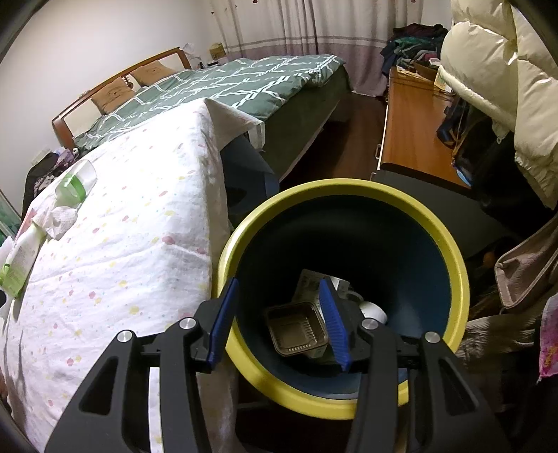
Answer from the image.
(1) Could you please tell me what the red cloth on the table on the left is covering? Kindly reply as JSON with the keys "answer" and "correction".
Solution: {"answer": "It covers the table top.", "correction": "The cloth is white, not red."}
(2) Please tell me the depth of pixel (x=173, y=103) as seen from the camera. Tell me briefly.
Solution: About 114.1 cm.
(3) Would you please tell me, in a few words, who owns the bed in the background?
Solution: Sorry, the photo can't show that.
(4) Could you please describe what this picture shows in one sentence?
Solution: Dark gripper fingers reach over a round bin holding a few discarded-looking items, beside a table with a white cloth, with a bed and a wooden surface in the background.
